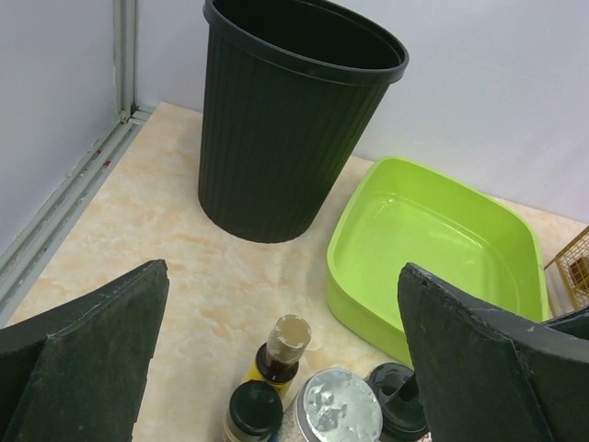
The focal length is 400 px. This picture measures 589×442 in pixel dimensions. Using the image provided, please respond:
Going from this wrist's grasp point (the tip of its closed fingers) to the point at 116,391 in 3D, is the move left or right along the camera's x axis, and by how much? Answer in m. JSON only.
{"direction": "left", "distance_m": 0.041}

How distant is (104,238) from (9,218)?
12.4cm

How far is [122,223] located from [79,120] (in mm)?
213

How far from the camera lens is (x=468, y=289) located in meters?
0.610

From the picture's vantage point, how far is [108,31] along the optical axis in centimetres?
62.2

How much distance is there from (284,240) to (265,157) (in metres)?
0.157

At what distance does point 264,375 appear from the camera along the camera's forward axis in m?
0.313

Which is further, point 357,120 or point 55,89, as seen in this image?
point 55,89

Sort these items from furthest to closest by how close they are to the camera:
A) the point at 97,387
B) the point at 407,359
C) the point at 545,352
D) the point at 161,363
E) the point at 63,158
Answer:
the point at 63,158
the point at 407,359
the point at 161,363
the point at 97,387
the point at 545,352

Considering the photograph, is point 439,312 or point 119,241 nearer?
point 439,312

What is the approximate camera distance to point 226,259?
521mm

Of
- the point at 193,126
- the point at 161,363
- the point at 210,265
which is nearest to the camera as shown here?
the point at 161,363

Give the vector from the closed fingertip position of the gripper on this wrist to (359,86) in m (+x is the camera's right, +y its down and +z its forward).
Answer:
(0.069, -0.150, 0.240)

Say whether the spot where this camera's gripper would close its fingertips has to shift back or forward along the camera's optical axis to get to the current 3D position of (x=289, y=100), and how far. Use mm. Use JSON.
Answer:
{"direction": "forward", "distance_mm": 248}

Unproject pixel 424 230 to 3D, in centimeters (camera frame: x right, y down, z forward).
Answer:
(22.1, 1.7, 68.6)

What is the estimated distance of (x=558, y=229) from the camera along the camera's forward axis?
0.824 metres

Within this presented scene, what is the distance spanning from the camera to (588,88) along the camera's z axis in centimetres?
69.5

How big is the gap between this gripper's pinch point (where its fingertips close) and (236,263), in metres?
0.380

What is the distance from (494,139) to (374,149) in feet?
0.739

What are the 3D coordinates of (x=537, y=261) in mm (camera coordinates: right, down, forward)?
(347, 59, 579)

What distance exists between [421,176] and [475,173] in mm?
198

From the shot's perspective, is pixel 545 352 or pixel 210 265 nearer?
pixel 545 352

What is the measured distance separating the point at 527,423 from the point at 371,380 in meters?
0.280

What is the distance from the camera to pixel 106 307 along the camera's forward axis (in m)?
0.097

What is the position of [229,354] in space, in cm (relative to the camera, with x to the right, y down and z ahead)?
(-7.1, 14.5, 42.8)

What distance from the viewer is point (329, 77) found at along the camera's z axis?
37.2cm

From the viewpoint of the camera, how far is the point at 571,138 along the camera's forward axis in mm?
756
